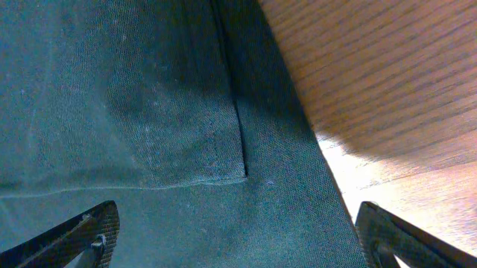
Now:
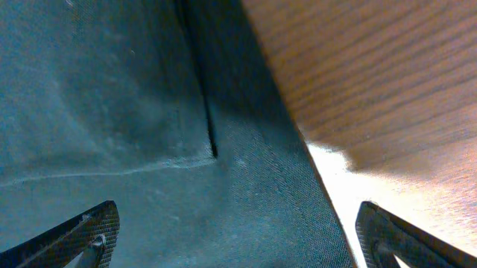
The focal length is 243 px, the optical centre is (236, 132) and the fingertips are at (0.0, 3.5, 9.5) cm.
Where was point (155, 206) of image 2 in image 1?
[185, 219]
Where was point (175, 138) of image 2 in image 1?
[211, 158]
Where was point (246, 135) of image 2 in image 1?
[275, 157]
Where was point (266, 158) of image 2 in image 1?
[293, 178]
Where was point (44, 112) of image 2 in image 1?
[89, 130]
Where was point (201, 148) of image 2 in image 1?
[235, 168]
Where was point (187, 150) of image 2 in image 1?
[221, 169]
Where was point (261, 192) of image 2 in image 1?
[287, 209]
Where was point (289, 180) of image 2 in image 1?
[314, 199]
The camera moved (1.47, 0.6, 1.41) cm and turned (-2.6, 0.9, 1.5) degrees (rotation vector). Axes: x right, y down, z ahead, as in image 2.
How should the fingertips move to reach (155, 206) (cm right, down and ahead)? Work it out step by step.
In image 1: (185, 219)
Lens distortion: small
Corrected for the turn = (185, 219) rotated by (2.6, -0.9, -1.5) degrees = (184, 208)
Shift in x = 184 − 155 = 29 px
Pixels from centre = 184 − 236 = -52 px
Depth = (focal length × move right − pixels from centre × move ahead) / shift = (243 × 1.47 − (-52) × 1.41) / 29 = (357.21 − (-73.32)) / 29 = 430.53 / 29 = 14.8 cm
Right of the camera = (x − centre x) × depth / focal length = (155 − 236) × 14.8 / 243 = -4.9 cm
Down from the camera = (y − centre y) × depth / focal length = (206 − 132) × 14.8 / 243 = 4.5 cm
Offset = (right, down, depth) − fingertips = (-4.9, 4.5, 14.8) − (0.0, 3.5, 9.5) = (-4.9, 1.0, 5.3) cm
Would the fingertips close on that exact spot? no
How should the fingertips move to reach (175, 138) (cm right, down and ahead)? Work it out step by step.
In image 1: (211, 158)
Lens distortion: small
Corrected for the turn = (211, 158) rotated by (2.6, -0.9, -1.5) degrees = (208, 148)
Shift in x = 208 − 175 = 33 px
Pixels from centre = 208 − 236 = -28 px
Depth = (focal length × move right − pixels from centre × move ahead) / shift = (243 × 1.47 − (-28) × 1.41) / 33 = (357.21 − (-39.48)) / 33 = 396.69 / 33 = 12.0 cm
Right of the camera = (x − centre x) × depth / focal length = (175 − 236) × 12.0 / 243 = -3.0 cm
Down from the camera = (y − centre y) × depth / focal length = (138 − 132) × 12.0 / 243 = 0.3 cm
Offset = (right, down, depth) − fingertips = (-3.0, 0.3, 12.0) − (0.0, 3.5, 9.5) = (-3.0, -3.2, 2.5) cm
Would the fingertips close on that exact spot? no
